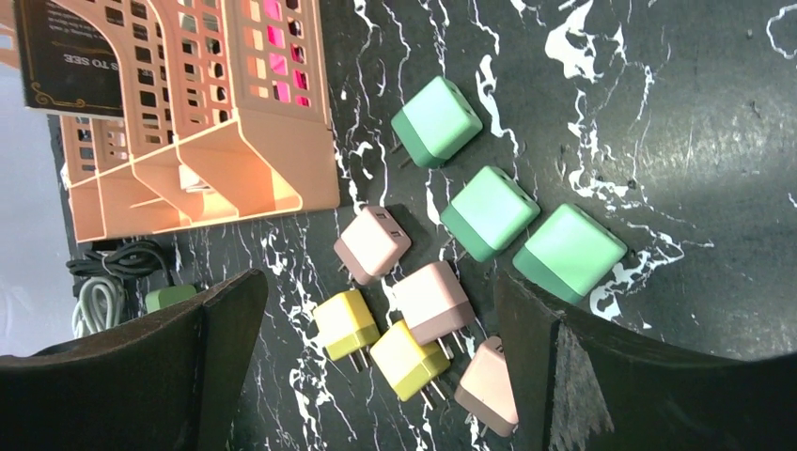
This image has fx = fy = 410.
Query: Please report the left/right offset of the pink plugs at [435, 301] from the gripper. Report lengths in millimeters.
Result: Maybe 32 mm right.
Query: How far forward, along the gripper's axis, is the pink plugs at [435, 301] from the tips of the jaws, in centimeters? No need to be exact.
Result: I'd say 5 cm.
